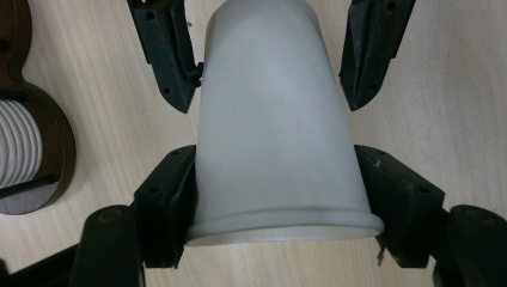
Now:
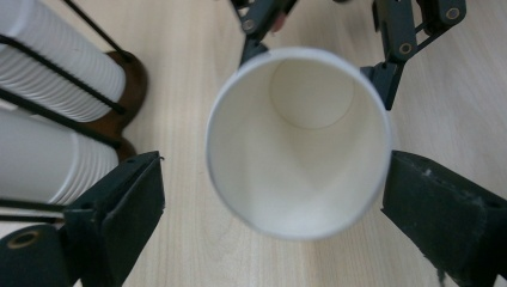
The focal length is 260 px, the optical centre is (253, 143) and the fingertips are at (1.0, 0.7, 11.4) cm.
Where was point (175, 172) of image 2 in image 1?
[112, 116]
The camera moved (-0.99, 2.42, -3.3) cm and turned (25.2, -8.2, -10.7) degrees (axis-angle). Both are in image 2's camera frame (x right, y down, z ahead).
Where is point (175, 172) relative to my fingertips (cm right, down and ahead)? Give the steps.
In image 1: (112, 116)
Lens distortion: small
With the camera's turn undone = (112, 116) rotated by (-25.2, 8.2, 10.7) degrees = (150, 209)
Parallax in y = 209 − 172 = 37 px
Pixels from centre = 209 − 143 = 66 px
Depth = (focal length × move down − pixels from centre × move ahead) ÷ parallax = (260 × 2.42 − 66 × (-3.3)) ÷ 37 = (629.2 − (-217.8)) ÷ 37 = 847 ÷ 37 = 22.9 cm
Right of the camera = (x − centre x) × depth ÷ focal length = (175 − 253) × 22.9 ÷ 260 = -6.9 cm
Down from the camera = (y − centre y) × depth ÷ focal length = (172 − 143) × 22.9 ÷ 260 = 2.6 cm
Offset = (right, down, depth) − fingertips = (-6.9, 2.6, 22.9) − (1.0, 0.7, 11.4) = (-7.9, 1.9, 11.5) cm
If I closed now, would that point be between the fingertips? no
